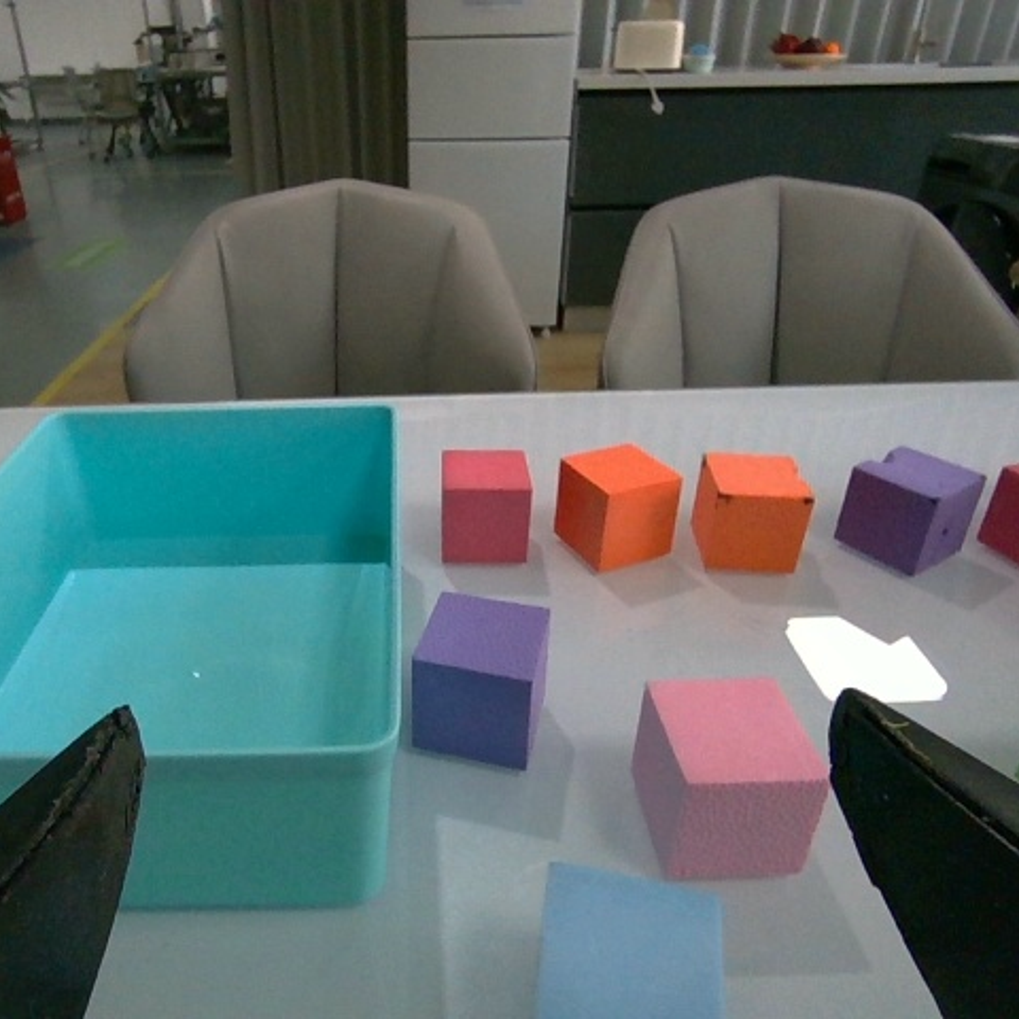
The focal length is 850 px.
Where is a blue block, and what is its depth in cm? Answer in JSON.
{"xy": [629, 943], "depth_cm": 27.1}
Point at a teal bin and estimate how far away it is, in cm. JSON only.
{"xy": [190, 567], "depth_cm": 57.8}
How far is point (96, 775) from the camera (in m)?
0.086
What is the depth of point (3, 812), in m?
0.080
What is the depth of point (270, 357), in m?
1.034
